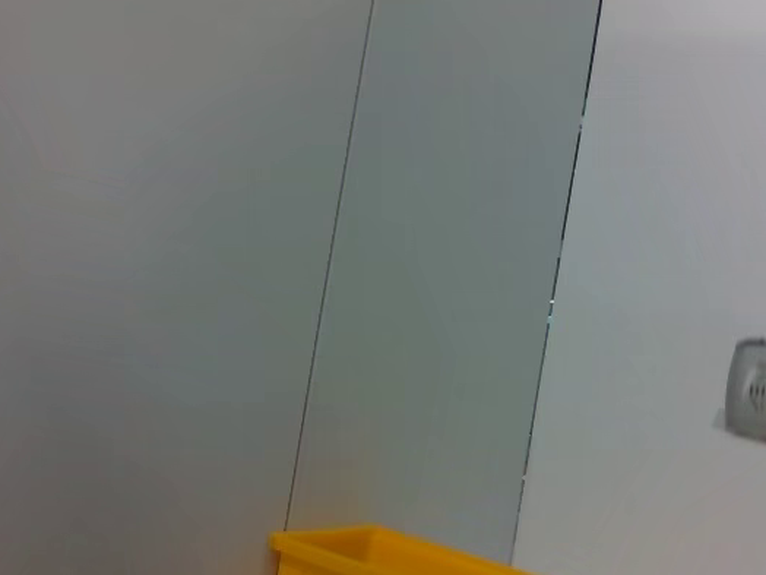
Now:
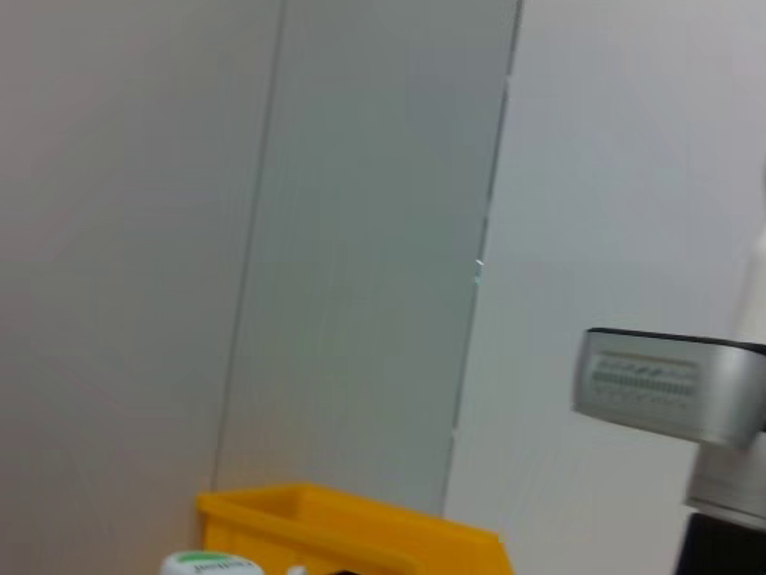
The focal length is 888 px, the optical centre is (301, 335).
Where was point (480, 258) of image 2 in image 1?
[552, 298]
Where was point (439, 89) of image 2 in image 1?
[516, 139]
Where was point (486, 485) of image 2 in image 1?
[557, 534]
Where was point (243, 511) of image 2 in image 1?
[316, 552]
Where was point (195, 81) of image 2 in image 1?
[281, 134]
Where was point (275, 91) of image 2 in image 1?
[357, 143]
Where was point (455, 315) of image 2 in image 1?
[528, 361]
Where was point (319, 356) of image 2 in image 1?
[392, 399]
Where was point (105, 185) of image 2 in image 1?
[195, 233]
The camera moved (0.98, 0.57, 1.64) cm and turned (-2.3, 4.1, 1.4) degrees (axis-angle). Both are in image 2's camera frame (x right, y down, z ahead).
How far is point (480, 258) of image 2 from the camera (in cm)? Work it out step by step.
In image 1: (552, 298)
Lens distortion: small
With the camera's turn undone = (552, 298) rotated by (2.3, -4.1, -1.4) degrees = (484, 258)
Parallax in x = 484 - 480 = 4 px, too small to triangulate
Depth ≈ 101.0 cm
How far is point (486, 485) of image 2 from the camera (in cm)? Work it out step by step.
In image 1: (557, 534)
Lens distortion: small
With the camera's turn undone = (557, 534) rotated by (2.3, -4.1, -1.4) degrees = (492, 488)
Parallax in x = 492 - 486 = 6 px, too small to triangulate
Depth ≈ 99.3 cm
